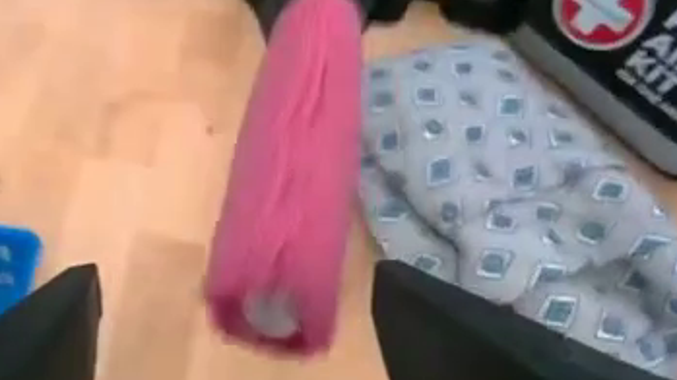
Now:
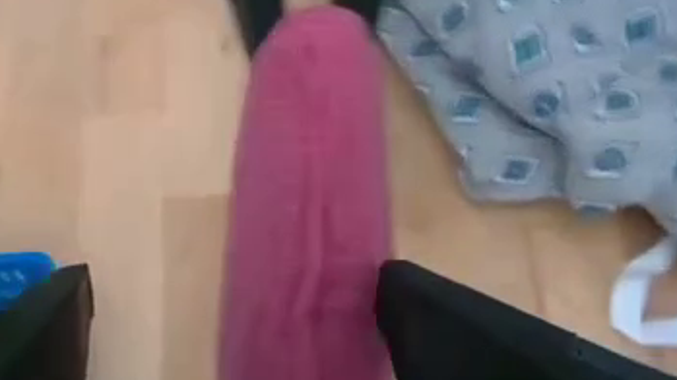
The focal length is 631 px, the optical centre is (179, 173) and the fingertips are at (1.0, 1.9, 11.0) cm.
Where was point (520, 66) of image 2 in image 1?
[434, 182]
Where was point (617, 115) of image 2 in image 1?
[500, 230]
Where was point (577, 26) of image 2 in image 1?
[478, 163]
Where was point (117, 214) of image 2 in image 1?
[95, 240]
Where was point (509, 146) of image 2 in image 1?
[420, 246]
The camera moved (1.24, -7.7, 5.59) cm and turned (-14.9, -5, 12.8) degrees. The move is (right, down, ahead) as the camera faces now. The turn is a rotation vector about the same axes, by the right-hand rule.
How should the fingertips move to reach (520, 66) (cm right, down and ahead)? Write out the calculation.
Match in image 1: (434, 182)
Lens distortion: small
With the camera's turn undone = (434, 182) rotated by (14.9, 5, -12.8) degrees = (489, -57)
Shift in y = -57 - 66 = -123 px
Pixels from centre = -57 - 173 = -230 px
Depth = (focal length × move down - pixels from centre × move ahead) / shift = (631 × (-7.7) - (-230) × 5.59) / (-123) = (-4858.7 - (-1285.7)) / (-123) = -3573 / (-123) = 29.0 cm
Right of the camera ≈ 15.8 cm
Down from the camera ≈ -5.0 cm
From the fingertips = (right, down, depth) - fingertips = (15.8, -5.0, 29.0) - (1.0, 1.9, 11.0) = (14.8, -6.9, 18.0) cm
Would closing now pinch that exact spot? no
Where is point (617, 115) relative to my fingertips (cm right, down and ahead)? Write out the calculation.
Match in image 1: (500, 230)
Lens distortion: small
With the camera's turn undone = (500, 230) rotated by (14.9, 5, -12.8) degrees = (568, -21)
Shift in y = -21 - 115 = -136 px
Pixels from centre = -21 - 173 = -194 px
Depth = (focal length × move down - pixels from centre × move ahead) / shift = (631 × (-7.7) - (-194) × 5.59) / (-136) = (-4858.7 - (-1084.46)) / (-136) = -3774.24 / (-136) = 27.8 cm
Right of the camera ≈ 19.6 cm
Down from the camera ≈ -2.6 cm
From the fingertips = (right, down, depth) - fingertips = (19.6, -2.6, 27.8) - (1.0, 1.9, 11.0) = (18.6, -4.5, 16.8) cm
Would closing now pinch that exact spot? no
